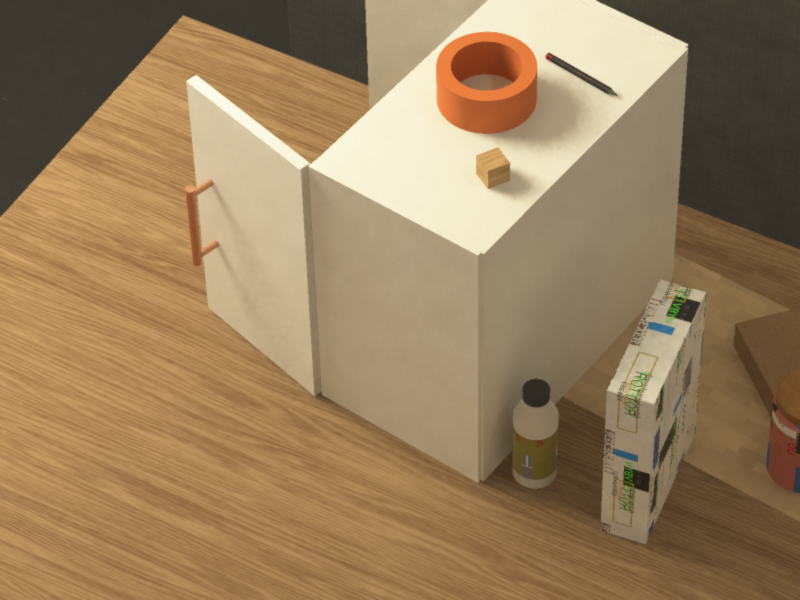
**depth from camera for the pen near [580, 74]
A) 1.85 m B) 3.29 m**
B

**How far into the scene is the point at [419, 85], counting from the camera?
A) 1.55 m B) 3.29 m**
B

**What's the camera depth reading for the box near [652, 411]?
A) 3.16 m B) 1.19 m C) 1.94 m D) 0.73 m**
A

